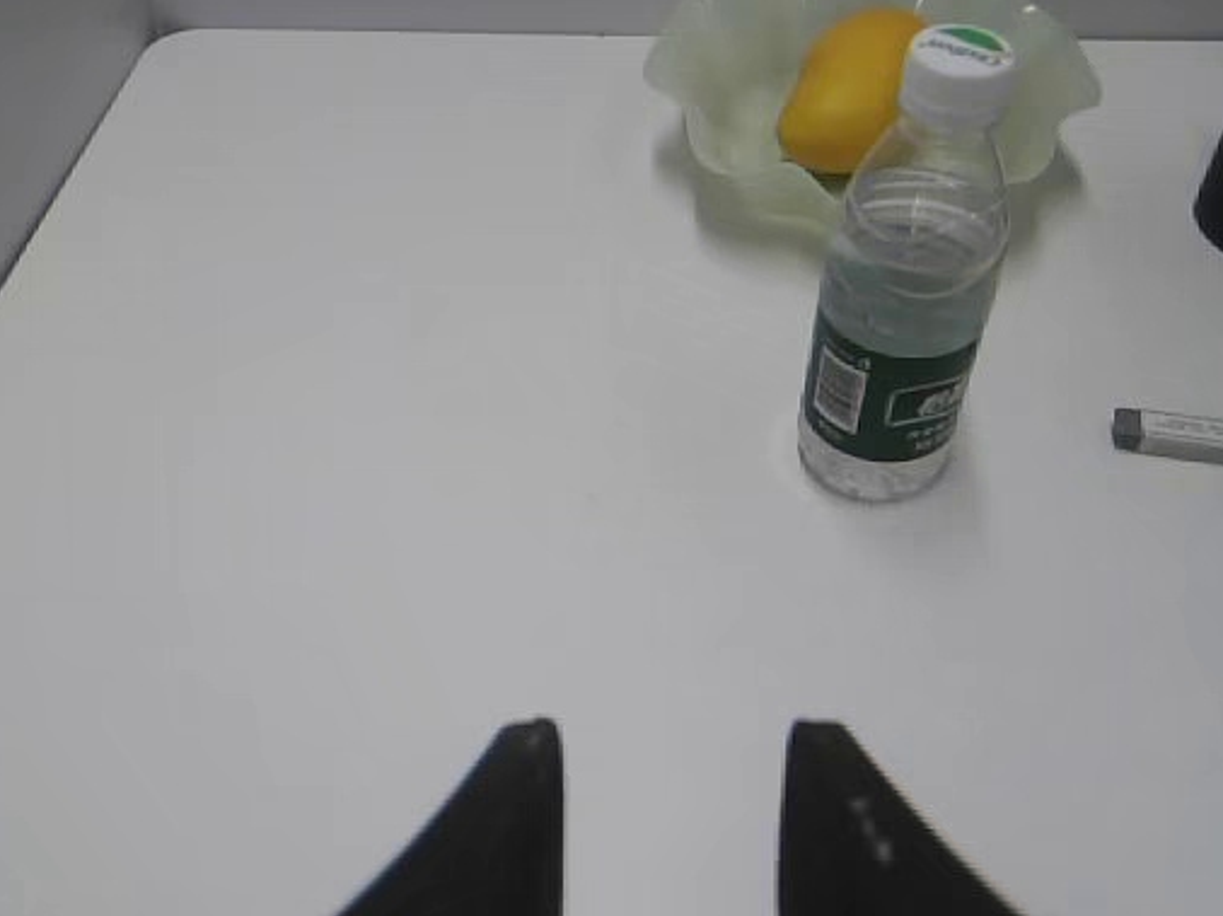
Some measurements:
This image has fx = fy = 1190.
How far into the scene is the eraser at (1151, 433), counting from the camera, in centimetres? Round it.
Approximately 47 centimetres.

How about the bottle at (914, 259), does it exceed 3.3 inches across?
no

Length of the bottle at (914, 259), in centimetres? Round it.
About 17 centimetres.

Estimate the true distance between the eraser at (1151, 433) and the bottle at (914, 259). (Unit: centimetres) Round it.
Close to 15 centimetres.

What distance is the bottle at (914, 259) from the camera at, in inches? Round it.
It's 15 inches away.

